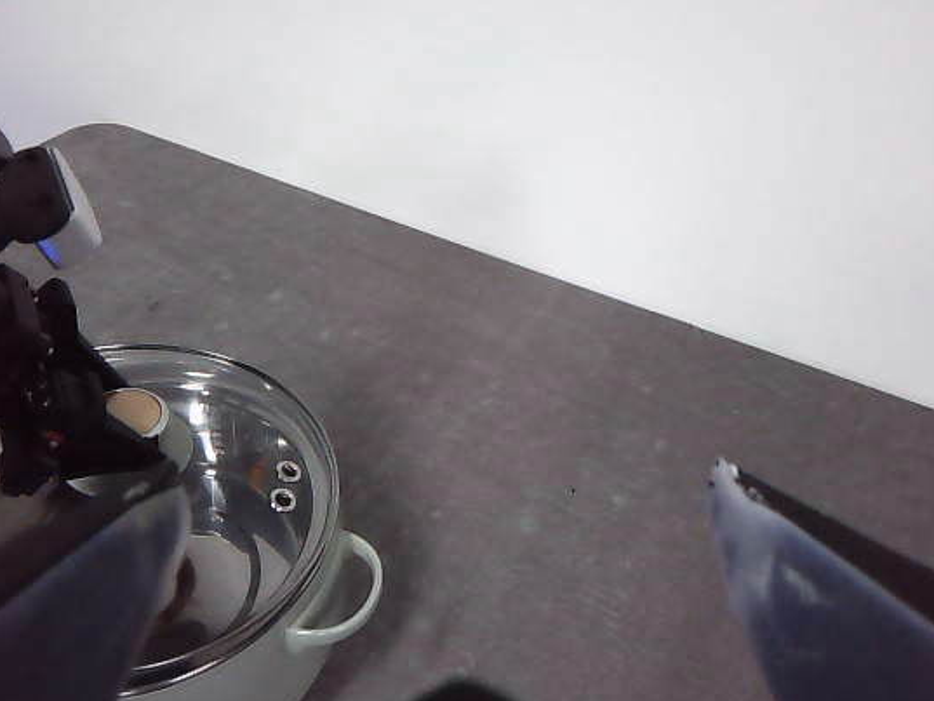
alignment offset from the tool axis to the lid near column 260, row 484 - left by 12.7 centimetres, then down by 21.5 centimetres
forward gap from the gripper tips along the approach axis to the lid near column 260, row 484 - 33.9 centimetres
